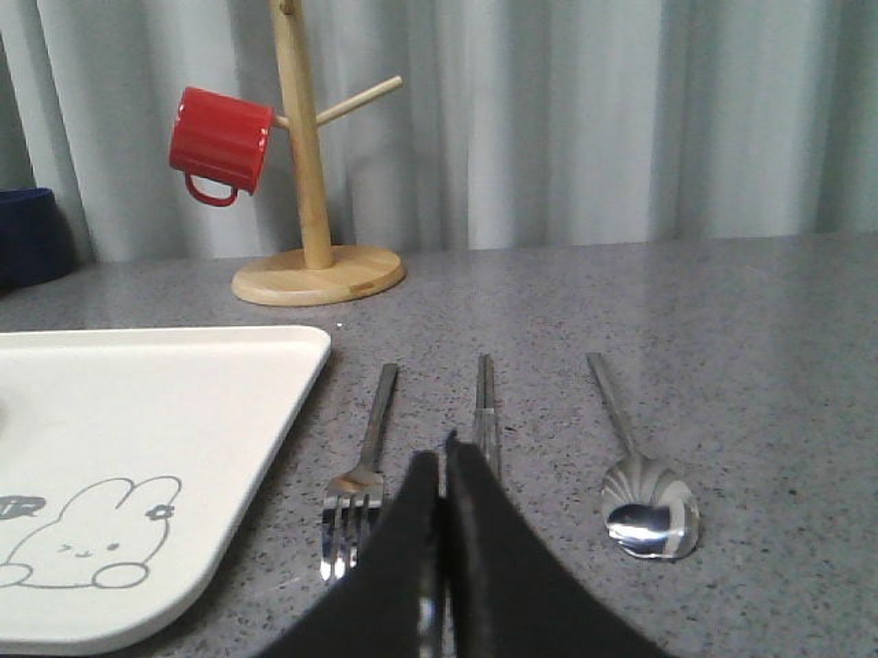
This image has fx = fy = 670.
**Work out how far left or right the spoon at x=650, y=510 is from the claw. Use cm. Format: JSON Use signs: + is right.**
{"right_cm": 7.9}

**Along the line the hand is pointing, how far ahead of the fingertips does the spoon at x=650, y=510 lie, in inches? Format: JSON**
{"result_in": 4.8}

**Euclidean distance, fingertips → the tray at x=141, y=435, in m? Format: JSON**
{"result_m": 0.283}

